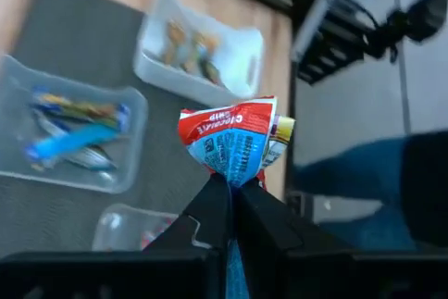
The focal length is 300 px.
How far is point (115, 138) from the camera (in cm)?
43.6
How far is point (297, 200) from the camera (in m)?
0.518
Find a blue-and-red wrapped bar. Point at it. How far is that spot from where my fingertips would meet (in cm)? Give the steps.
Where the fingertips would meet: pixel (231, 187), depth ≈ 11.0 cm
Blue-and-red wrapped bar: pixel (239, 142), depth ≈ 9.6 cm
Forward = object depth − fingertip depth = 9.6 − 11.0 = -1.4 cm
Right of the fingertips ≈ 0.1 cm
Down from the fingertips ≈ -1.7 cm
Straight-line distance = √(forward² + right² + down²) = √((-1.4)² + 0.1² + (-1.7)²) = 2.2 cm
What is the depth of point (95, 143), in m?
0.412
